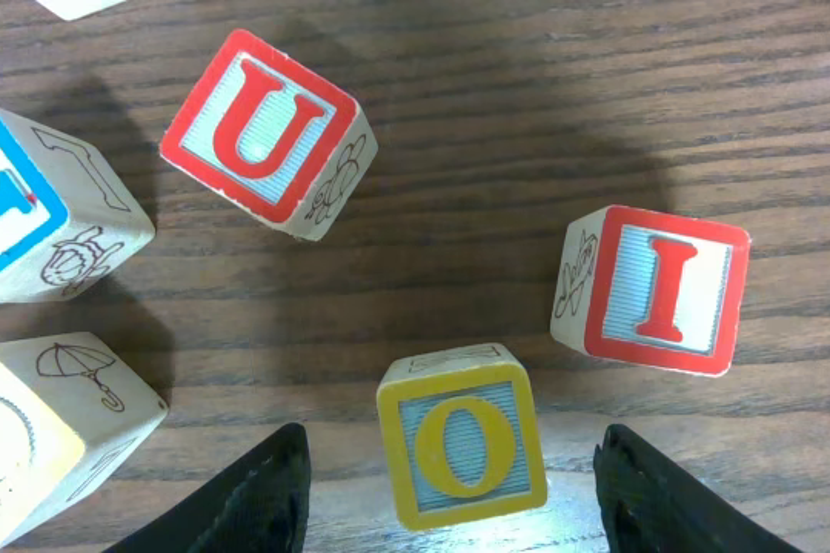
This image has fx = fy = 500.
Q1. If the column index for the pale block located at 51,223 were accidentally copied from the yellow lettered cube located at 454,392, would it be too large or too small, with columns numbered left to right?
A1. too large

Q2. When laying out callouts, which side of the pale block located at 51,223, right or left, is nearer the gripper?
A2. right

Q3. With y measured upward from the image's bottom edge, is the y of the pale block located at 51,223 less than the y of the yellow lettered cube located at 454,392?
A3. no

